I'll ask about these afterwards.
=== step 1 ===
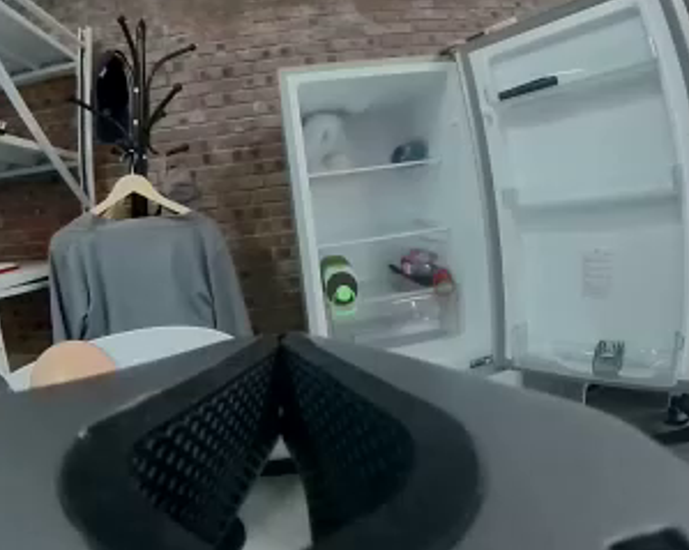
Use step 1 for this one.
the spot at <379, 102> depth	100.5 centimeters.
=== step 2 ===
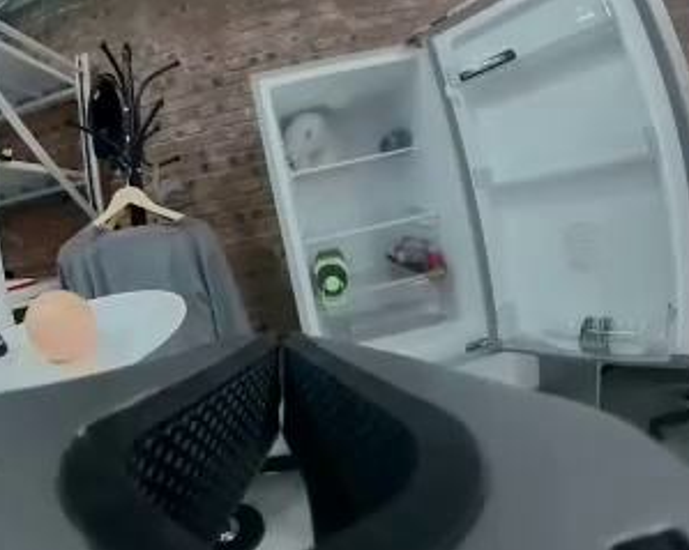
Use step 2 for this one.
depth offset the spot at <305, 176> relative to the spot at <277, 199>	39.3 centimeters.
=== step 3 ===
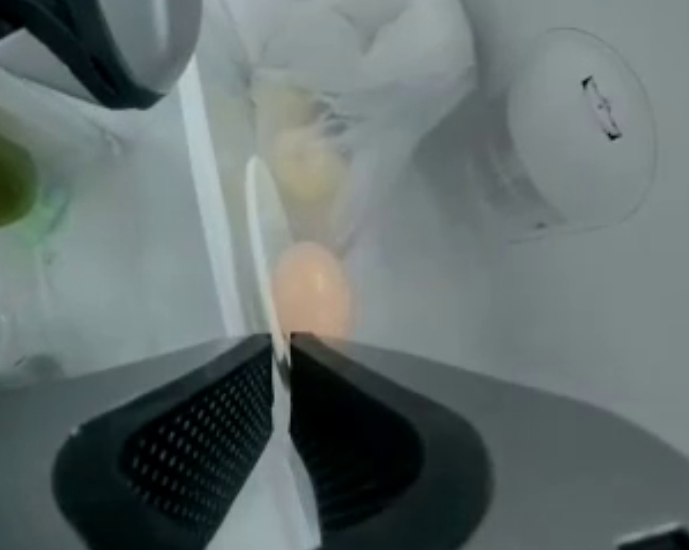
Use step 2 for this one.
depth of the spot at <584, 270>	62.6 centimeters.
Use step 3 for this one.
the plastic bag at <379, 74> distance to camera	21.5 centimeters.
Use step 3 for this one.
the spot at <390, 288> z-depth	39.9 centimeters.
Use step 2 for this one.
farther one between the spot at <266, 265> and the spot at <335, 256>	The spot at <266, 265>.
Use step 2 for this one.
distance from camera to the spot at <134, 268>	84.0 centimeters.
